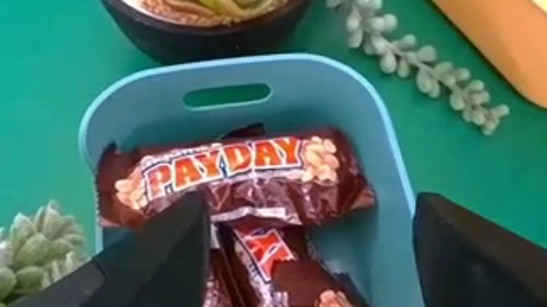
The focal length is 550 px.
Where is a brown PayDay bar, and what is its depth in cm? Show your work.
Position in the image: (276, 181)
Opposite edges: (98, 194), (361, 173)
Apparent size = √((361 − 98)² + (194 − 173)²) = 264 px
True size ≈ 9.2 cm
Depth = focal length × true size / apparent size = 550 × 9.2 / 264 = 19.2 cm
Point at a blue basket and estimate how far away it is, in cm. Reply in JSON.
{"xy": [140, 113], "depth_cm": 20.2}
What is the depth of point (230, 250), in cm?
20.2
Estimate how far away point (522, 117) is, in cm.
25.0
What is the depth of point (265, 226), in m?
0.201
